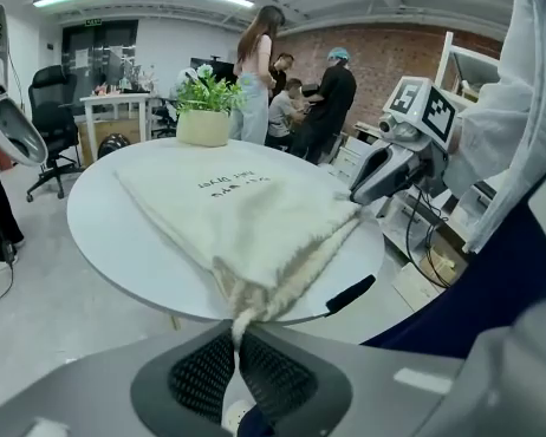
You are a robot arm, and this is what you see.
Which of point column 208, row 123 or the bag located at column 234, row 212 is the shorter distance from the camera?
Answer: The bag located at column 234, row 212.
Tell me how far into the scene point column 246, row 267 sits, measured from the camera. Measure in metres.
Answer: About 0.118 metres.
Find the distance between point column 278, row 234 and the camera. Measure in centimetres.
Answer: About 15.4 centimetres.
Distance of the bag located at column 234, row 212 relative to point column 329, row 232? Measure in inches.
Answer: About 3.9 inches.
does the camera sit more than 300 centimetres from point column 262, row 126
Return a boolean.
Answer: False
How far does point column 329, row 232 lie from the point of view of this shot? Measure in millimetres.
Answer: About 188 millimetres.
